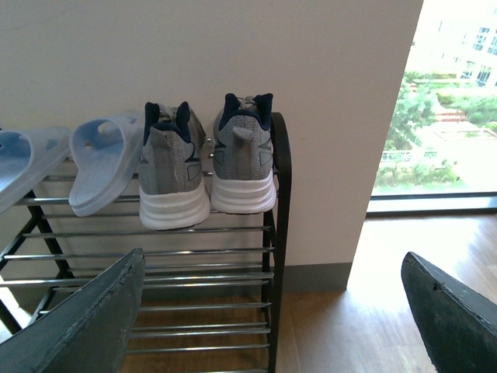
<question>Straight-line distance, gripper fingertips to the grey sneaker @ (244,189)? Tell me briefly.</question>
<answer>It measures 24.3 centimetres.</answer>
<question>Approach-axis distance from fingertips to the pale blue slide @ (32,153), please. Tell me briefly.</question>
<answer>Something like 29.0 centimetres.</answer>
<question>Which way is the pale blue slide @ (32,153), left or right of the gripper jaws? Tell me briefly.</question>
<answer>My answer: left.</answer>
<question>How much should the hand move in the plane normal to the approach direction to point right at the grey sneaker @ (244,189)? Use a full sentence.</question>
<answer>It's 1.4 centimetres to the left and 10.2 centimetres down in the gripper's frame.</answer>
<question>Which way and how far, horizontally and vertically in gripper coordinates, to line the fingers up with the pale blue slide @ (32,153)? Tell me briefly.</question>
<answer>Shift 28.9 centimetres to the left and 8.8 centimetres down.</answer>
